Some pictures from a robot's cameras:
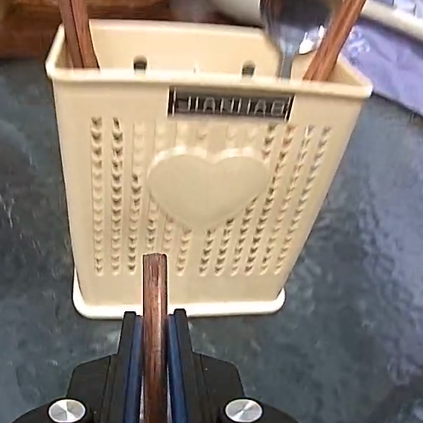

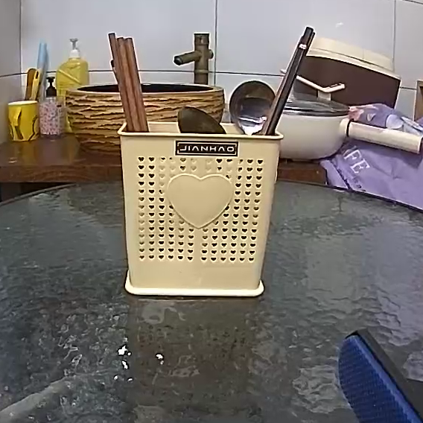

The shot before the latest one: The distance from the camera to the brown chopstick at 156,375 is one hundred eighteen millimetres.
